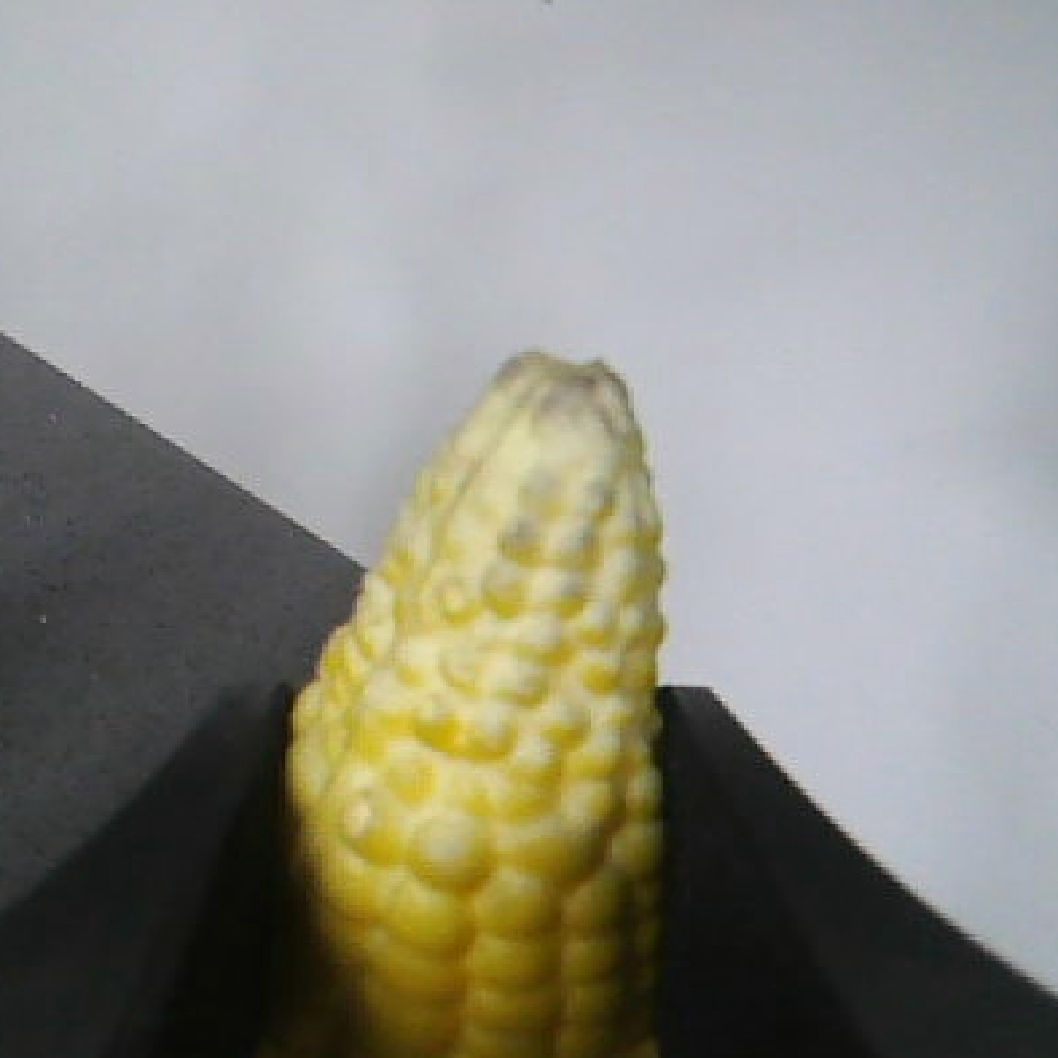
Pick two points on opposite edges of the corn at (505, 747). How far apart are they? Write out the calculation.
True size ≈ 3.0 cm
Opposite edges: (292, 745), (652, 749)
Size in pixels = √((652 − 292)² + (749 − 745)²) = 360 px
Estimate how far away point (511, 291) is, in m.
0.66
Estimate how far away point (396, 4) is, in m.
0.64
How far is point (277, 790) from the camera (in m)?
0.11
